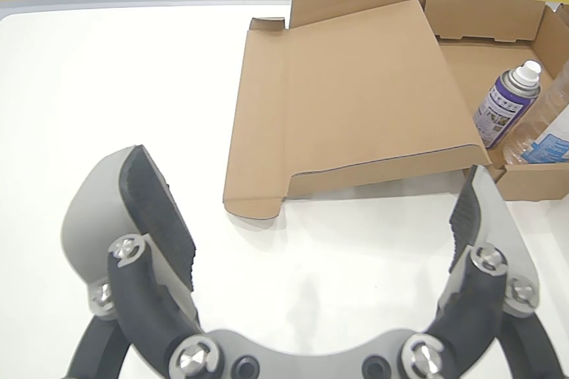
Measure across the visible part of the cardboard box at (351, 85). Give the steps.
Actual size ≈ 26.6 cm
Opposite edges: (235, 115), (444, 63)
Size in pixels = sqrt((444 - 235)^2 + (115 - 63)^2) = 215 px
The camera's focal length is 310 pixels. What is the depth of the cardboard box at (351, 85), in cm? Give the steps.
Depth = focal length * actual size / size in pixels = 310 * 26.6 / 215 = 38.4 cm
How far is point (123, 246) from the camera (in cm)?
8.5
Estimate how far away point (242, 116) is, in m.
0.40
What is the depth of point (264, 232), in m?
0.31
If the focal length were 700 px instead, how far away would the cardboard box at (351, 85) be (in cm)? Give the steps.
Depth = focal length * actual size / size in pixels = 700 * 26.6 / 215 = 86.6 cm
